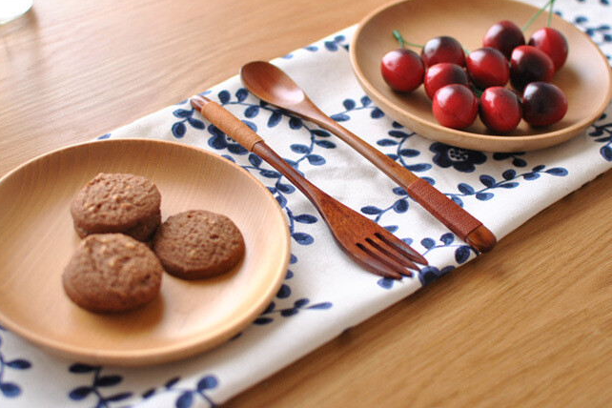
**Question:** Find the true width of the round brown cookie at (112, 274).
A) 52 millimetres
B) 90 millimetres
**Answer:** A) 52 millimetres

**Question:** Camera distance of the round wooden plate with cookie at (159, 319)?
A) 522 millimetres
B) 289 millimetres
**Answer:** A) 522 millimetres

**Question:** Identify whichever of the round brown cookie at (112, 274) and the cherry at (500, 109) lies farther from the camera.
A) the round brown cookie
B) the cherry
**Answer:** B) the cherry

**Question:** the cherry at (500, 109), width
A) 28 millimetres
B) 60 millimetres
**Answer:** A) 28 millimetres

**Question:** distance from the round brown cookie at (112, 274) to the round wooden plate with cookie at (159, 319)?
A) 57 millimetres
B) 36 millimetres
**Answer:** B) 36 millimetres

